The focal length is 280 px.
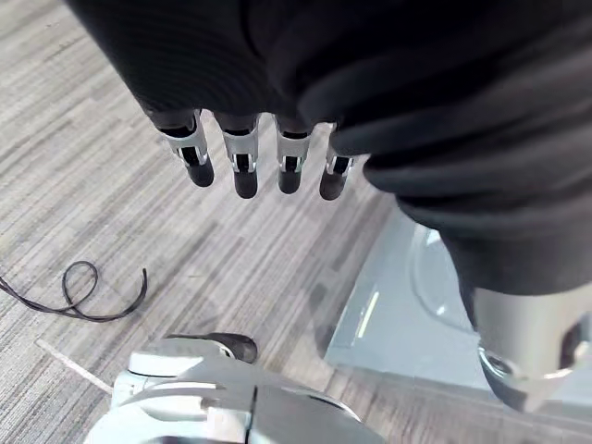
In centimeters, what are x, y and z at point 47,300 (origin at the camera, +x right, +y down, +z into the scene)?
(-47.8, 13.1, 52.2)

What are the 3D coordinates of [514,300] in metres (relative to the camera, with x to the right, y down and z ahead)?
(0.069, 0.023, 0.091)

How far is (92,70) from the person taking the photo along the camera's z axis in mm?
704

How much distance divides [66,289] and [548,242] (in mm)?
705

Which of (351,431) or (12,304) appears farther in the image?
(12,304)

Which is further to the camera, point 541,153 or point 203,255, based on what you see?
point 203,255

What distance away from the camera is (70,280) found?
0.542m

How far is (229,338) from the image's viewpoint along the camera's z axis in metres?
0.536

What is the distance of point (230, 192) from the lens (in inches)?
27.17

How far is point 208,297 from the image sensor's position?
59.7 centimetres

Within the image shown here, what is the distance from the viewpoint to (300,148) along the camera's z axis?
0.485ft

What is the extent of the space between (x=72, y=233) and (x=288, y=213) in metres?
0.458

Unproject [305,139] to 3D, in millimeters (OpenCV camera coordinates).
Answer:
(2, -44, 134)

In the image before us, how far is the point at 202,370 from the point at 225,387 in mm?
32

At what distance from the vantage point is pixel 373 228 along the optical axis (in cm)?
76.1

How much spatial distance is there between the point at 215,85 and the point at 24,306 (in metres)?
0.680

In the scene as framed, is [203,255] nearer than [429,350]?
No

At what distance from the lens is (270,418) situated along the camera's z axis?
162 mm

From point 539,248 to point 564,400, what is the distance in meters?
0.204

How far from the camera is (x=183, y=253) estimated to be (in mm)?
614

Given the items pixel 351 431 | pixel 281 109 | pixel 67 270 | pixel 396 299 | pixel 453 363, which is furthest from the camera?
pixel 67 270

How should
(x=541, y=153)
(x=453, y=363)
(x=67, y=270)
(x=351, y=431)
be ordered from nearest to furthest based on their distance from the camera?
(x=541, y=153)
(x=351, y=431)
(x=453, y=363)
(x=67, y=270)
